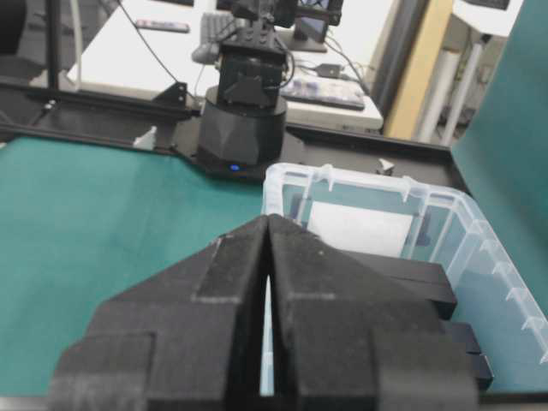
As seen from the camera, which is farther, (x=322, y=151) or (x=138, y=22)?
(x=138, y=22)

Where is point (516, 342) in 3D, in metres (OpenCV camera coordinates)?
(0.173, 0.091, 0.390)

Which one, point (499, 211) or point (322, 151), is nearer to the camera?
point (499, 211)

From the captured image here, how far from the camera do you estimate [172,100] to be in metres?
0.910

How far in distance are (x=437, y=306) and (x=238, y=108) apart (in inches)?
15.94

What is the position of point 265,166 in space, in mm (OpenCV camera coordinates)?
(-7, -64, 768)

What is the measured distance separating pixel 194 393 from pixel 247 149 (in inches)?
26.97

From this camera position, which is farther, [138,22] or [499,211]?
[138,22]

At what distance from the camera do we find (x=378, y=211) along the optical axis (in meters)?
0.511

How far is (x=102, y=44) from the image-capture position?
120.7 cm

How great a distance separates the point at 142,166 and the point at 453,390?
72.1 centimetres

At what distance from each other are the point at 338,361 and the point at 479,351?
1.294 feet

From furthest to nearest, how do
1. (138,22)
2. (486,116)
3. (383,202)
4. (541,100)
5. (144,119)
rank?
(138,22), (144,119), (486,116), (541,100), (383,202)

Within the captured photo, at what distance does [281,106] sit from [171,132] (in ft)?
0.625

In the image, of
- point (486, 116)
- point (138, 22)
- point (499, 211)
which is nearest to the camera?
point (499, 211)

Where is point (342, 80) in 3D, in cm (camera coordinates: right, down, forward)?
(16.4, -29.9, 126.2)

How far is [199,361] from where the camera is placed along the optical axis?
7.8 cm

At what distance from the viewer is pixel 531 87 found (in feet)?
2.225

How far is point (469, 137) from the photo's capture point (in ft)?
2.827

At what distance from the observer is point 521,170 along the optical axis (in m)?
0.684

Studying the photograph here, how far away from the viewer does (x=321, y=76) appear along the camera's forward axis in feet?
4.151

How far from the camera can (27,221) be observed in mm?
616

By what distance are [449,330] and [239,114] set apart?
400 millimetres
